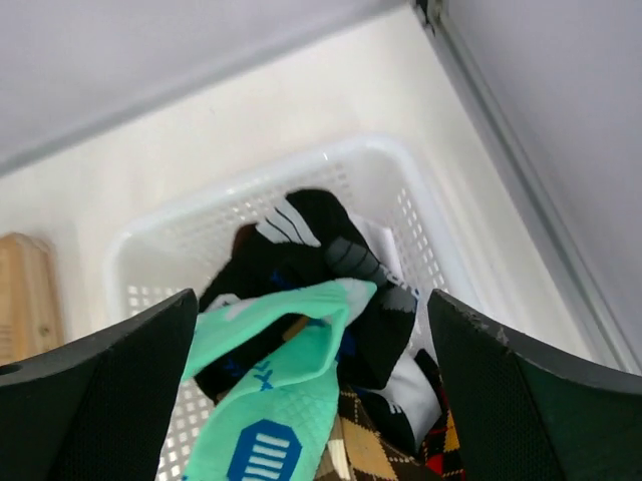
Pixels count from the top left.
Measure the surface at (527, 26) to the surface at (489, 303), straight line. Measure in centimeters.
about 24.6cm
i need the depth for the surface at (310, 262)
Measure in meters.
about 0.319m
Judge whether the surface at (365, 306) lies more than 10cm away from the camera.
yes
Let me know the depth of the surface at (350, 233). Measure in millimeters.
about 334mm
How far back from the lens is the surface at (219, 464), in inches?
about 9.8in
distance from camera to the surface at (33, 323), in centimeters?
about 39.1cm
